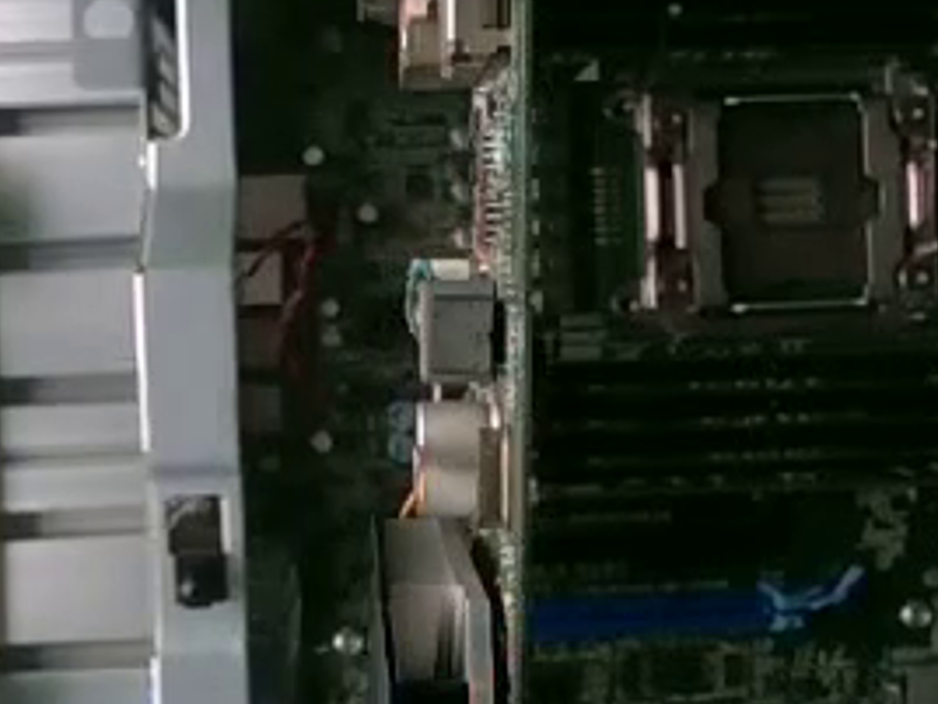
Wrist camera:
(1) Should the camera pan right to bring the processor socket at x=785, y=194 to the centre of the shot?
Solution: yes
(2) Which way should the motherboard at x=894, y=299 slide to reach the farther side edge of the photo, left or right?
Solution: left
